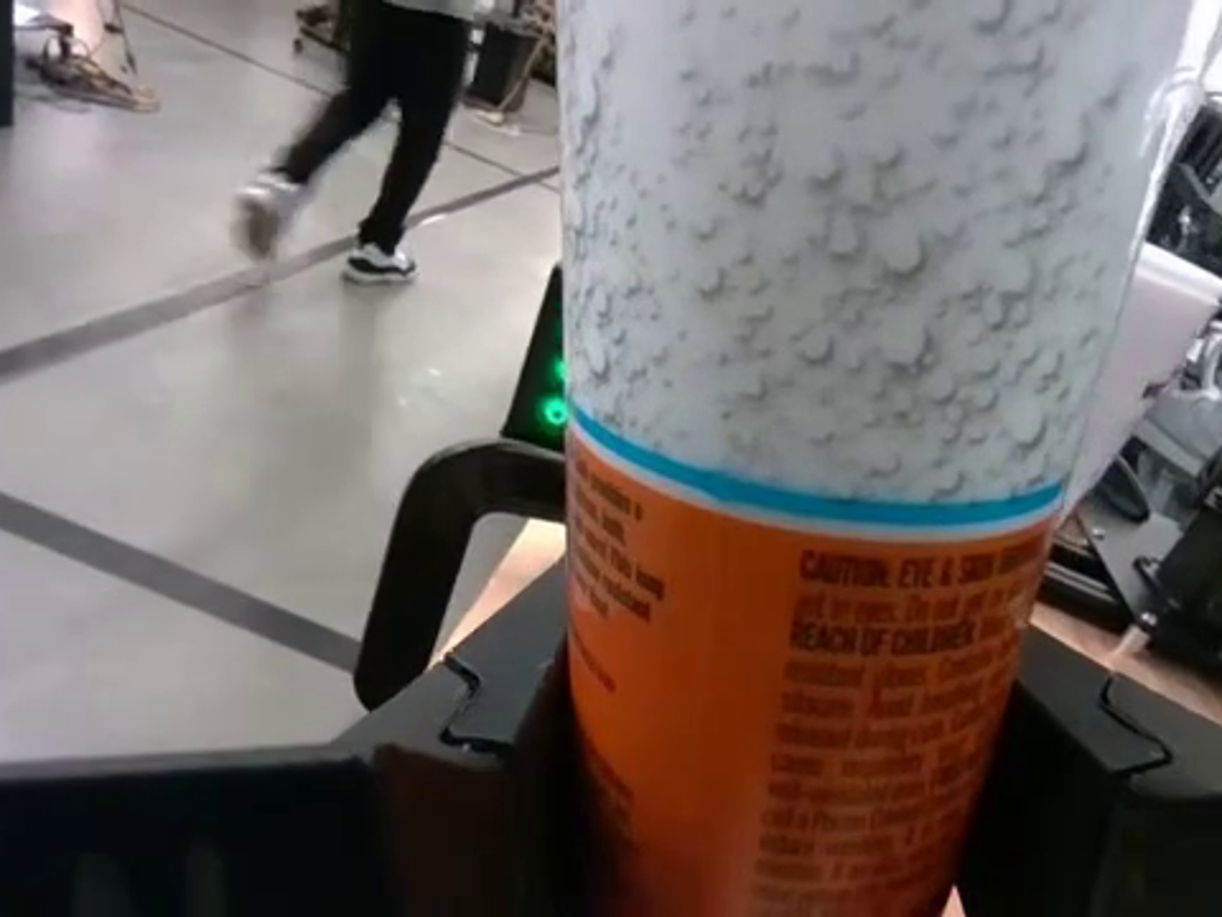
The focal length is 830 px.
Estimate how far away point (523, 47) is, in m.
5.070
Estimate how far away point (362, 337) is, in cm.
224.2
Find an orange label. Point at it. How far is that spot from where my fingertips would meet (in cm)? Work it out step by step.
Where the fingertips would meet: pixel (779, 609), depth ≈ 11.0 cm
Orange label: pixel (790, 658), depth ≈ 6.0 cm
Ahead = object depth - fingertip depth = 6.0 - 11.0 = -5.0 cm
Right of the fingertips ≈ -0.4 cm
Down from the fingertips ≈ -0.5 cm
Total distance = √(ahead² + right² + down²) = √((-5.0)² + (-0.4)² + (-0.5)²) = 5.0 cm
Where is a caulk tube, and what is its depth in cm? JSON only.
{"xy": [859, 166], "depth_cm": 5.0}
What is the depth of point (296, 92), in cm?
397.9
